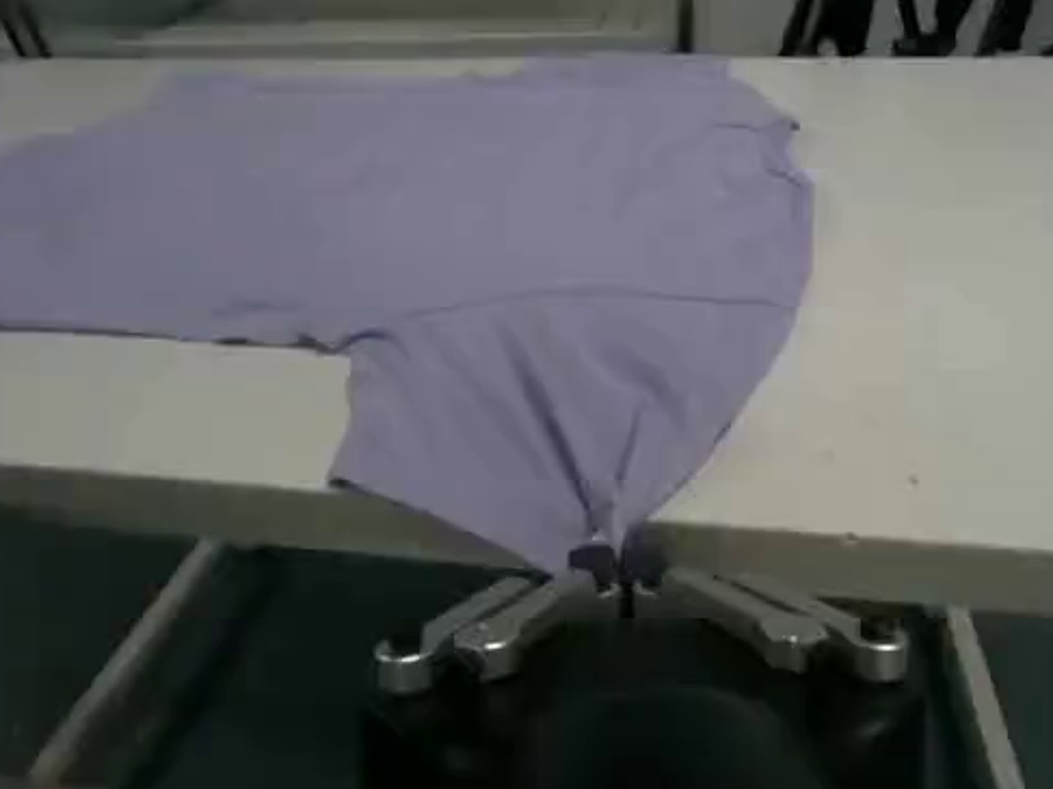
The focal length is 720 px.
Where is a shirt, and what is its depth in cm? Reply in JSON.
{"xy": [487, 234], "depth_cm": 40.4}
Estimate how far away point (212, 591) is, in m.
1.105
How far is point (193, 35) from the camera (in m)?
1.168
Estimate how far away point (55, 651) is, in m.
1.031
